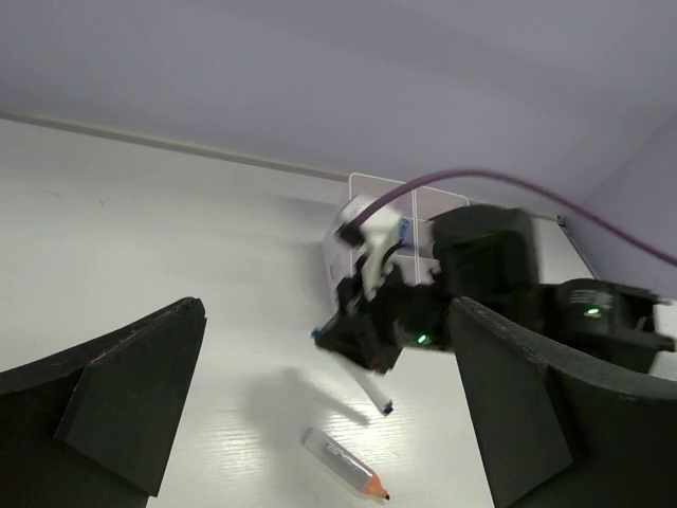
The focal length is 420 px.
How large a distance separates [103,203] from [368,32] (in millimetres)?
438

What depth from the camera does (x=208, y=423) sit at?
1.334ft

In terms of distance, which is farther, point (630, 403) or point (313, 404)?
point (313, 404)

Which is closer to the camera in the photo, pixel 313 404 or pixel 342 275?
pixel 313 404

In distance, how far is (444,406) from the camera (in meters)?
0.522

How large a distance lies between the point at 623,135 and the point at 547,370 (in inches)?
38.05

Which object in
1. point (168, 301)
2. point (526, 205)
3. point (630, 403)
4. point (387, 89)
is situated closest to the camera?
point (630, 403)

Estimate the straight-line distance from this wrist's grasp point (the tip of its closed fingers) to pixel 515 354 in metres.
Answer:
0.071

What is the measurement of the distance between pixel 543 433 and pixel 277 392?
402mm

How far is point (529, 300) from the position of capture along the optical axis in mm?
286

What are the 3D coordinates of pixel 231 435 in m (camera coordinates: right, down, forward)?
(-0.109, 0.173, 0.407)

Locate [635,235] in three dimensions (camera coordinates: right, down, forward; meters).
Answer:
(0.612, -0.051, 0.853)

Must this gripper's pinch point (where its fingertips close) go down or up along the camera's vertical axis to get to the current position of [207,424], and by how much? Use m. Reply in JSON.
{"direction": "down", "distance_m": 0.146}

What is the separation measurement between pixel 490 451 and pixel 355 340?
0.285 metres

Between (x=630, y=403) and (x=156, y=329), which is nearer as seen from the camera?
(x=630, y=403)

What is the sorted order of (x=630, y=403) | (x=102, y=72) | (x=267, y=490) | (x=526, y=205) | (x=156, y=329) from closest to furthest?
(x=630, y=403) → (x=156, y=329) → (x=267, y=490) → (x=102, y=72) → (x=526, y=205)

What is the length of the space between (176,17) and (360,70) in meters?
0.270

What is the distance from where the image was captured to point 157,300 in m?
0.470

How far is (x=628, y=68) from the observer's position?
71.5 centimetres

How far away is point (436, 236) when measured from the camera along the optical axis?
11.82 inches

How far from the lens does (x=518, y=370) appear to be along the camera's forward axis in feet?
0.310

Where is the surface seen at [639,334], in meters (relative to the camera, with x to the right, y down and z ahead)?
(0.187, 0.047, 0.258)

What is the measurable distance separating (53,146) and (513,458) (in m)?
0.660

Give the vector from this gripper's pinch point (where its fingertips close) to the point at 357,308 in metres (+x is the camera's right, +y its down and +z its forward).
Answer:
(0.019, 0.026, 0.212)

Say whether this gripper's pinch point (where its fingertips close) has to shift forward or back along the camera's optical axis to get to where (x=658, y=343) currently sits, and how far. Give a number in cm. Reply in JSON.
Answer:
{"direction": "forward", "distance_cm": 10.1}

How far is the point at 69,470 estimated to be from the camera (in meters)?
0.078

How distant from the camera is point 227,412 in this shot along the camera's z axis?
0.420 m
